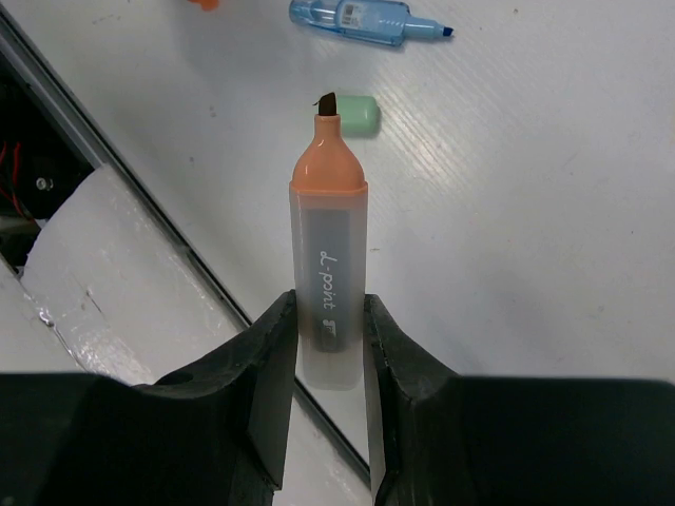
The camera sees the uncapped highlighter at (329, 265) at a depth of 5.1 in.
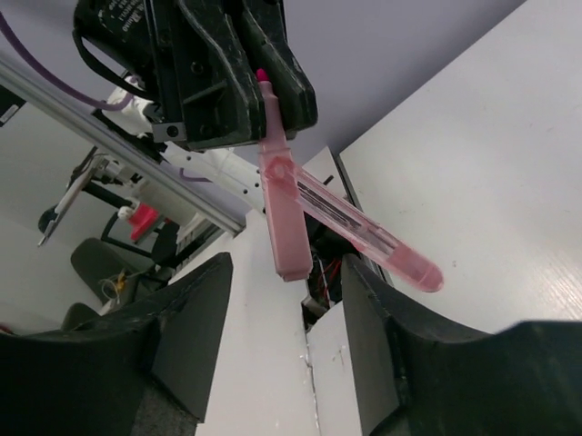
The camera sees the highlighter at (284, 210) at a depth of 5.0 in.
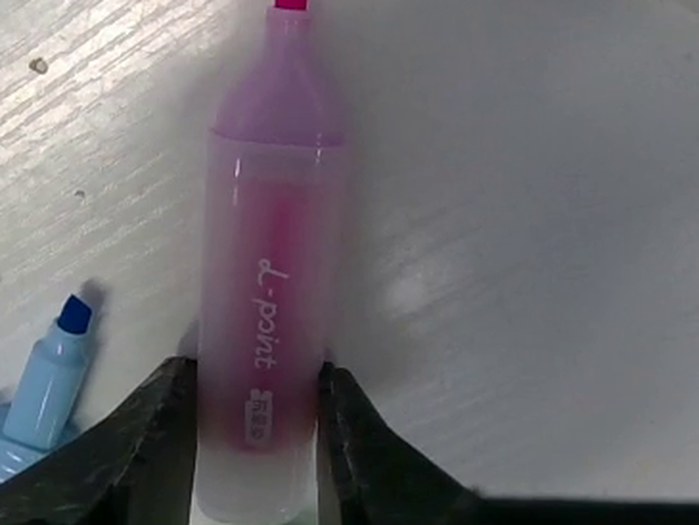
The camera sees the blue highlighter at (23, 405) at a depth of 5.4 in.
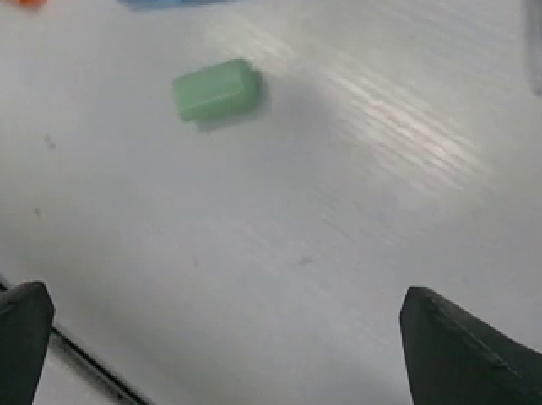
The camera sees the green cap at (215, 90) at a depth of 12.8 in.
